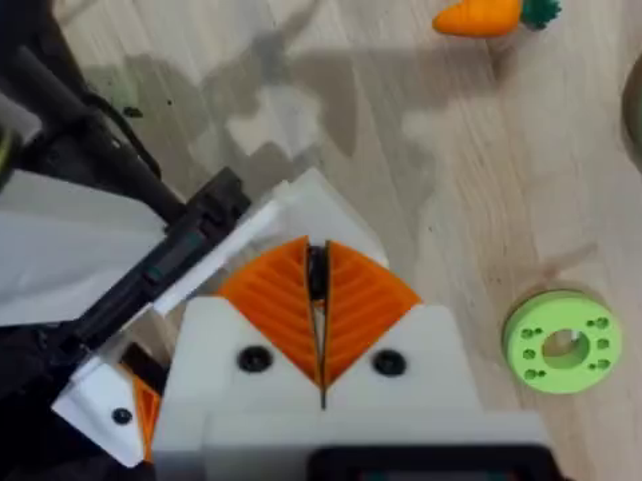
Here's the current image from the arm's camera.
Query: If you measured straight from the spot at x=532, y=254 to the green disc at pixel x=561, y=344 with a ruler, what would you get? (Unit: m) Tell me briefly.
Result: Estimated: 0.086 m.
